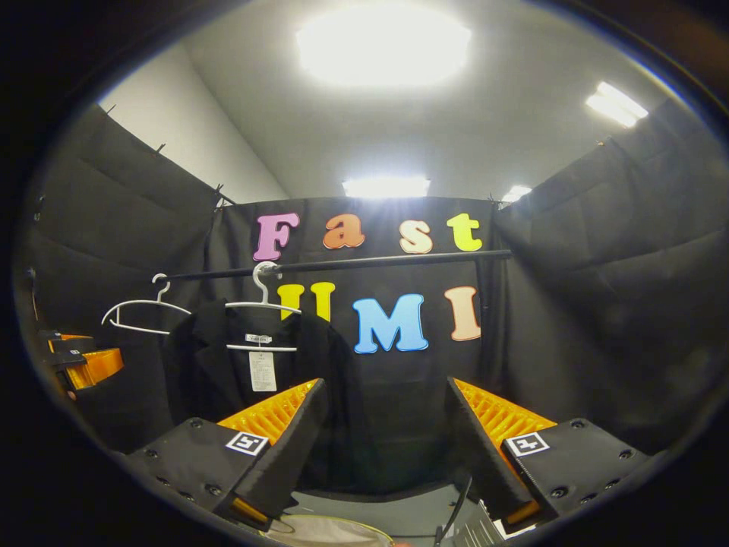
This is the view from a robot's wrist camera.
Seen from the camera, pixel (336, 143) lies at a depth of 106.1 inches.
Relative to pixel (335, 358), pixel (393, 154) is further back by 92.9 inches.
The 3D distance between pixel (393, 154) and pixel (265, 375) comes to 126.4 inches.
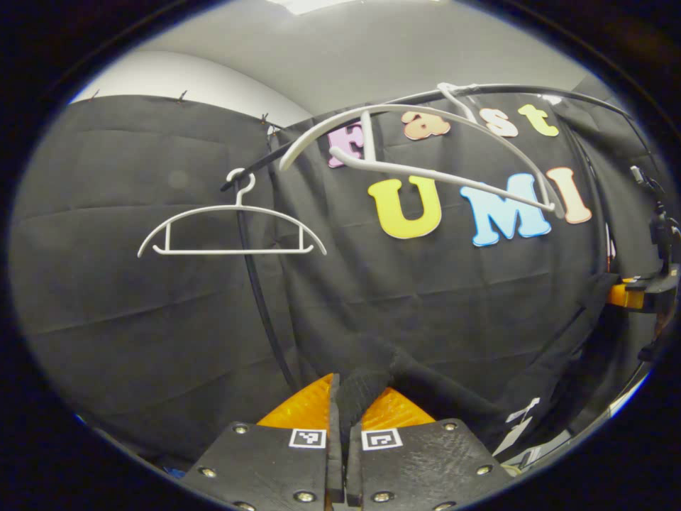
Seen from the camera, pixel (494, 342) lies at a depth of 30.6 inches.
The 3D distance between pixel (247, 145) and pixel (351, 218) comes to 34.4 inches.
